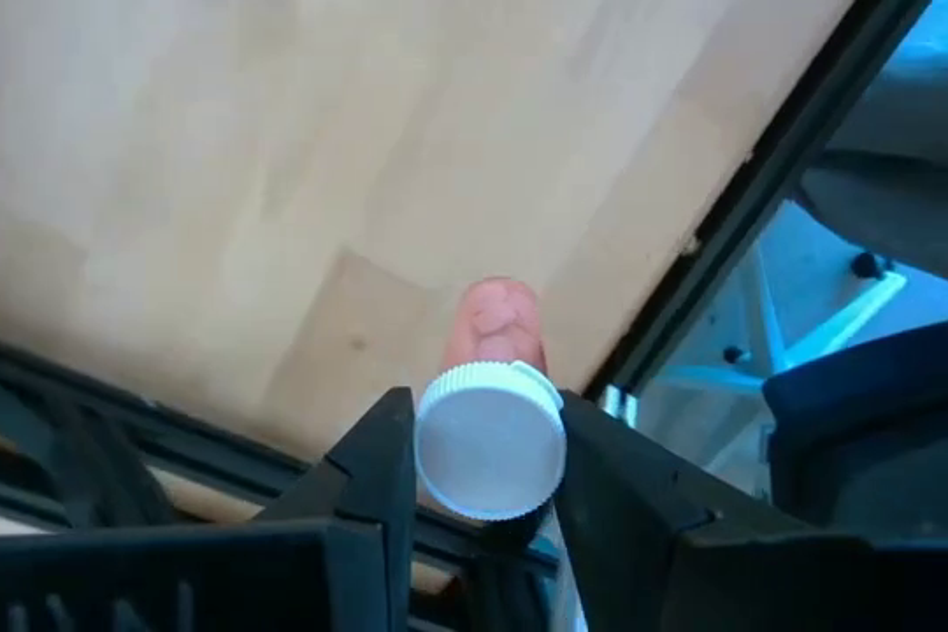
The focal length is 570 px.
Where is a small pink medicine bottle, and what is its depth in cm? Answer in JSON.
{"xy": [492, 323], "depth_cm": 13.6}
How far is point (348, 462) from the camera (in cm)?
7.4
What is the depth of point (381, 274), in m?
0.261
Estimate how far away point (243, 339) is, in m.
0.267
